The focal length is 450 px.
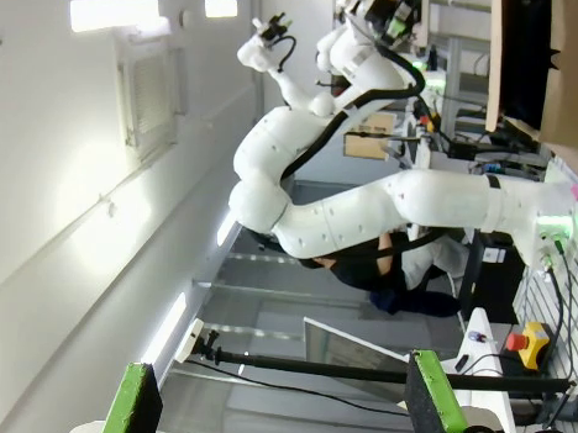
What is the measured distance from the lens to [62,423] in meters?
2.092

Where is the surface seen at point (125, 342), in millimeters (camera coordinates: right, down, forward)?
(-1120, 858, 2874)

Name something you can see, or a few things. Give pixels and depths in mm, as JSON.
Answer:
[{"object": "box", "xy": [563, 47], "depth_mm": 497}]

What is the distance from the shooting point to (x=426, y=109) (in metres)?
2.282

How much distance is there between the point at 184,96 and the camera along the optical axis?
366.8 centimetres

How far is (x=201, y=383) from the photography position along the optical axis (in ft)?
10.638

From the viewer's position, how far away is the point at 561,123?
54.6cm

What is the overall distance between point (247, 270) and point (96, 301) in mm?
2370

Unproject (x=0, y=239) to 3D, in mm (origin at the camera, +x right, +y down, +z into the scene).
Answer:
(-1253, 82, 1690)

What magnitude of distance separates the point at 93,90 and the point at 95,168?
0.457 metres

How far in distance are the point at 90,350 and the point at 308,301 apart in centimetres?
238.9

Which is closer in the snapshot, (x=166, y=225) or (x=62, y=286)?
(x=62, y=286)

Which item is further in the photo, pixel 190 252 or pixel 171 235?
pixel 190 252

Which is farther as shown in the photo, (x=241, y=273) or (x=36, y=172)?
(x=241, y=273)

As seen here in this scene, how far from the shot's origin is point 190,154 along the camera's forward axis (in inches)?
152.88

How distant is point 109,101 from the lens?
8.300 feet

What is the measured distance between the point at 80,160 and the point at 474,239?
2193 mm

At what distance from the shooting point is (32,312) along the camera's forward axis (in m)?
1.905
